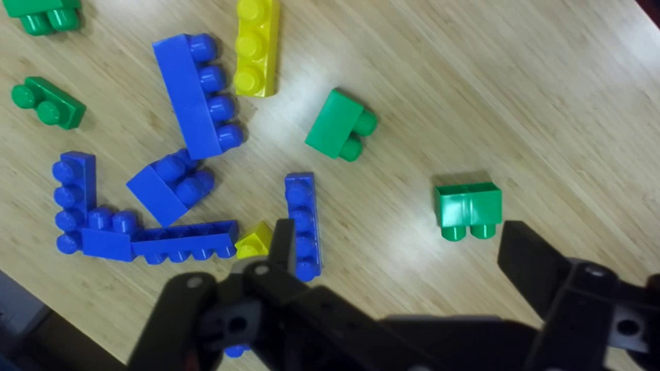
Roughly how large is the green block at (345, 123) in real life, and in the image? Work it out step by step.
Real size ≈ 6.3 cm
Endpoints: (327, 155), (357, 103)
Size in pixels = √((357 − 327)² + (155 − 103)²) = 60 px
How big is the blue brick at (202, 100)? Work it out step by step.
Real size ≈ 12.7 cm
Endpoints: (180, 34), (220, 154)
Size in pixels = √((220 − 180)² + (154 − 34)²) = 126 px
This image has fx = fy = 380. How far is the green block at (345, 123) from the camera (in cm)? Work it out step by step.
Distance = focal length × real size / size in pixels = 380 × 6.3 / 60 = 39.9 cm
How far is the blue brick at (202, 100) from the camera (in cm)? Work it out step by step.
Distance = focal length × real size / size in pixels = 380 × 12.7 / 126 = 38.3 cm
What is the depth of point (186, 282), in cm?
10.5
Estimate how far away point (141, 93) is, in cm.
43.7
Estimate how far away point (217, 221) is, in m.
0.487
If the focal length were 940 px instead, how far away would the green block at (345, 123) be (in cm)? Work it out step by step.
Distance = focal length × real size / size in pixels = 940 × 6.3 / 60 = 98.7 cm
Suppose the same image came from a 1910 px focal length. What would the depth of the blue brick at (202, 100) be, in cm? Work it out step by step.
Distance = focal length × real size / size in pixels = 1910 × 12.7 / 126 = 192.5 cm
